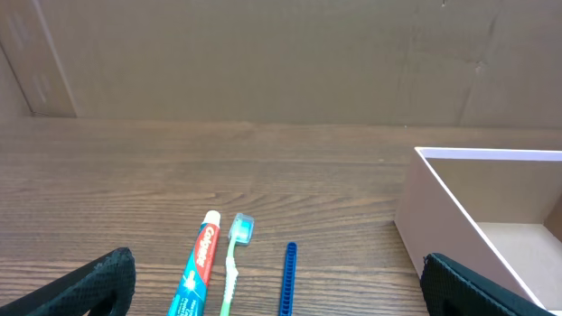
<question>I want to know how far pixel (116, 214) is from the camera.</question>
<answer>36 cm.</answer>
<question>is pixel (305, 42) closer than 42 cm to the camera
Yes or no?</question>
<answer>No.</answer>
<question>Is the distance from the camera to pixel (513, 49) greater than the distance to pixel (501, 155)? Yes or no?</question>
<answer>Yes.</answer>
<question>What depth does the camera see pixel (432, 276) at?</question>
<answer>9 cm.</answer>
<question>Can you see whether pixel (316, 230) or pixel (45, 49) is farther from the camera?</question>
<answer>Pixel (45, 49).</answer>
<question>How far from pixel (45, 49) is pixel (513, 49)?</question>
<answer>87 cm.</answer>
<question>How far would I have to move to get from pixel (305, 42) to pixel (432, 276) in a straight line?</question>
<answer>51 cm.</answer>
